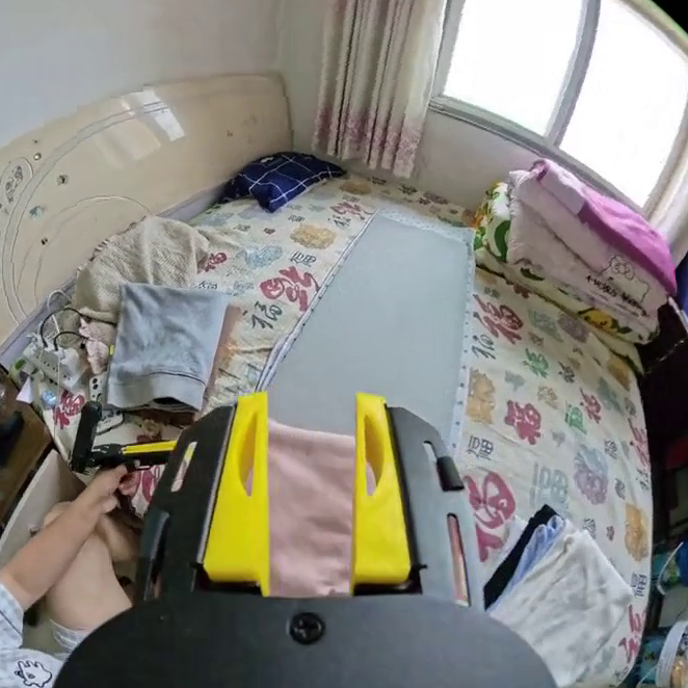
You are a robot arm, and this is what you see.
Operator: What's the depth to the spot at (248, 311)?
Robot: 1216 millimetres
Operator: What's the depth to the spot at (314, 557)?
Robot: 613 millimetres
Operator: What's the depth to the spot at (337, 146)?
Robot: 2312 millimetres
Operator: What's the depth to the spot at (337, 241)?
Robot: 1662 millimetres
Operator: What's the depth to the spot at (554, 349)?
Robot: 1344 millimetres
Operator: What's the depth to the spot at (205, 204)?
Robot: 1868 millimetres
